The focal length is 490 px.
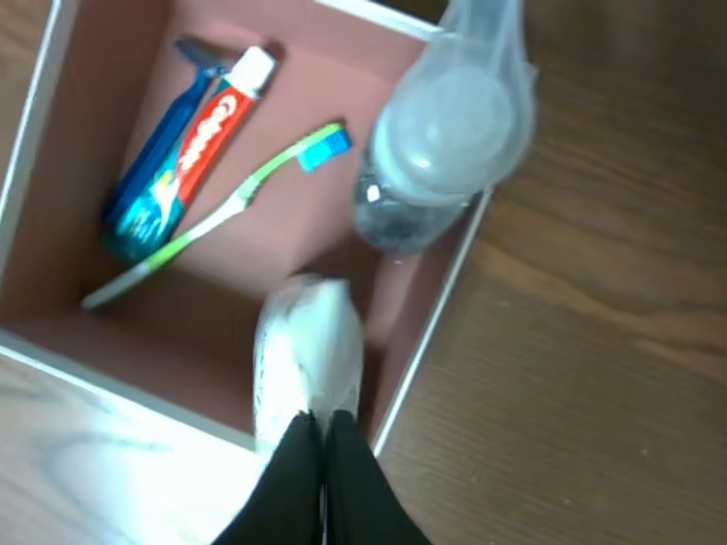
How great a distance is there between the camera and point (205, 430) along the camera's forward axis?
0.213 m

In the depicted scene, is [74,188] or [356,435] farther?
[74,188]

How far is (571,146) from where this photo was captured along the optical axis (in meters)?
0.285

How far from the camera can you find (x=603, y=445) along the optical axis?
306mm

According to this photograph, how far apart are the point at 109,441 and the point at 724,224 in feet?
1.286

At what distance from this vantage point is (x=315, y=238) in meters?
0.289

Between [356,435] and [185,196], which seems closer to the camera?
[356,435]

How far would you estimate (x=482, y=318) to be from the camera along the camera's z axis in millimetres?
297

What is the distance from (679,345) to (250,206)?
26.1 cm

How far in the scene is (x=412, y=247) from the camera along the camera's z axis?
194 mm

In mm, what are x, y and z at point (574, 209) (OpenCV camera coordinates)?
(119, -36, 289)

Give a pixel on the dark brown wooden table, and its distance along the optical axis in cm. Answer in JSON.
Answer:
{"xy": [642, 303], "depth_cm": 29.5}

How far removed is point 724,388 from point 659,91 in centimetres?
17.4

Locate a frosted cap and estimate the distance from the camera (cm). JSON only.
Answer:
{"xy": [438, 152], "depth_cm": 12.2}

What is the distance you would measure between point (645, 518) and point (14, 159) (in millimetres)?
392

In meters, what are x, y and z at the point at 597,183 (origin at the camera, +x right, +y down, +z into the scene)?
(0.131, -0.050, 0.287)

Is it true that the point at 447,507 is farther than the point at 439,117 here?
Yes

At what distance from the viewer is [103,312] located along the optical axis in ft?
0.943

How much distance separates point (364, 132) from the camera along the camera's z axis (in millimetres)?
281
